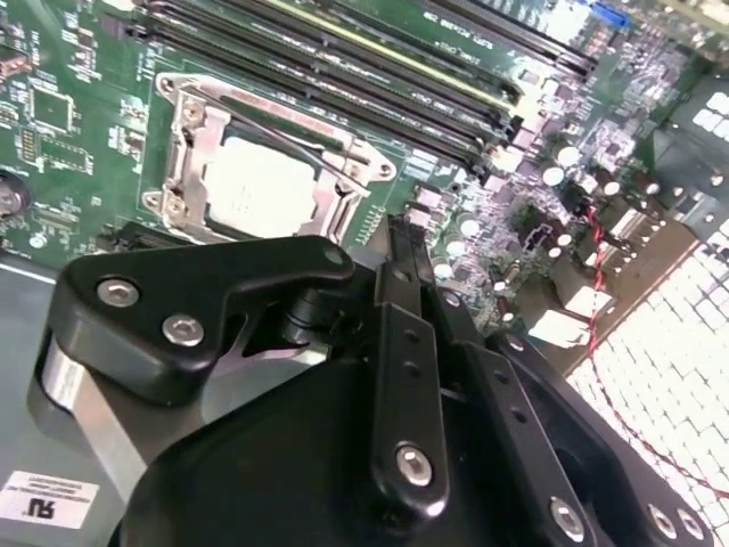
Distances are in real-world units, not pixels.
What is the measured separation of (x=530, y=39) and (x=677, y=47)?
5.8 centimetres

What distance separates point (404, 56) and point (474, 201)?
70 millimetres

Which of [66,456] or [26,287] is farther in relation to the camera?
[26,287]

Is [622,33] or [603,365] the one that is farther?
[603,365]

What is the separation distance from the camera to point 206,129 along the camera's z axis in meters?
0.182

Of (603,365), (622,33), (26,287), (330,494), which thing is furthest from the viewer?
(26,287)

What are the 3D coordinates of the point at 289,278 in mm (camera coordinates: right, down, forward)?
(-16, 2, 100)

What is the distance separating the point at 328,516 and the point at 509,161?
0.149 metres

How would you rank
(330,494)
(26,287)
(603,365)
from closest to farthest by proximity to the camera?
(330,494) → (603,365) → (26,287)

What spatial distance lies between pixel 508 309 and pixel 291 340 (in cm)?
15.0

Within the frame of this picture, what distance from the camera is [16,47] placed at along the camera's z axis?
173mm

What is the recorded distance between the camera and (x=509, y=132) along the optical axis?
0.562 feet

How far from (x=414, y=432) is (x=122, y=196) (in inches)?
7.64

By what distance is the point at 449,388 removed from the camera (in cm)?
10.0

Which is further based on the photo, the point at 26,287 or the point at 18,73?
the point at 26,287

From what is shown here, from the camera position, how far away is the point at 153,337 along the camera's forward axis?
0.229 ft

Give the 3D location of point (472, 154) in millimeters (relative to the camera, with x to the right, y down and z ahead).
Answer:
(45, -47, 185)

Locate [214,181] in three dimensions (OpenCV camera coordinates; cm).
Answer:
(-6.4, -3.8, 19.5)

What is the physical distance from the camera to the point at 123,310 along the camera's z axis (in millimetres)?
72

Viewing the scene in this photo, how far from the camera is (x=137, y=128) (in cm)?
19.0

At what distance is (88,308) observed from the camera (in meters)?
0.069

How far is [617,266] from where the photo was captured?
20.3 centimetres

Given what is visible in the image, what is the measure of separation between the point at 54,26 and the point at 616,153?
0.747ft
